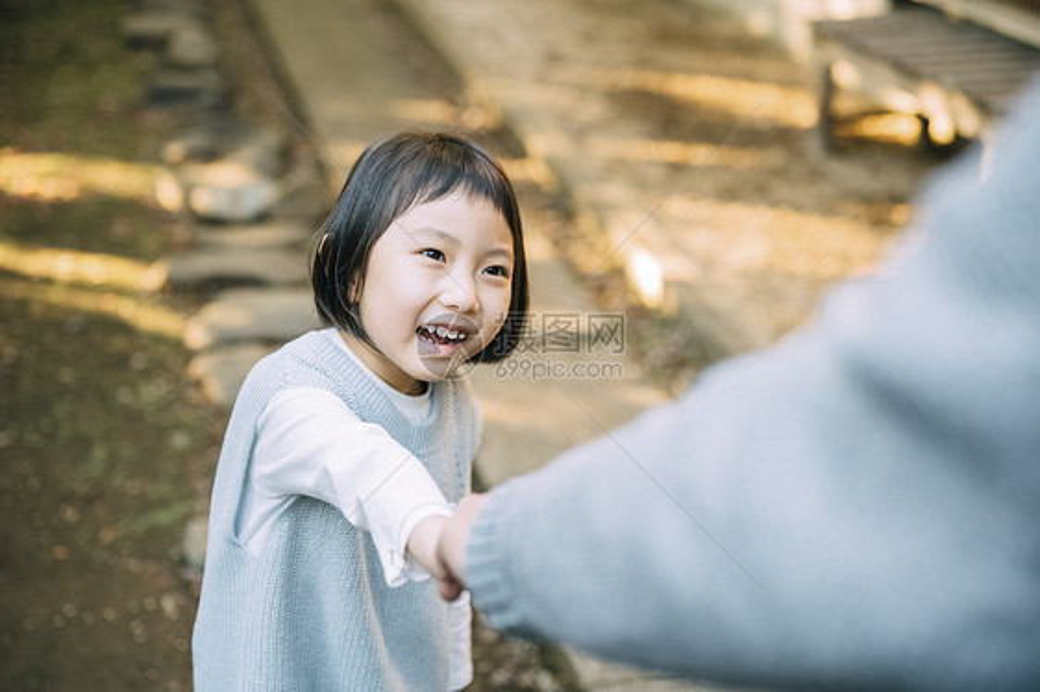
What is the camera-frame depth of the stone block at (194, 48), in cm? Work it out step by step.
Opposite edges: (165, 49), (217, 49)
Actual size across the view ≈ 32.8 cm
Apparent size = 217 − 165 = 52 px
Focal length ≈ 990 px
Depth = focal length × actual size ÷ apparent size = 990 × 32.8 ÷ 52 = 624.5 cm
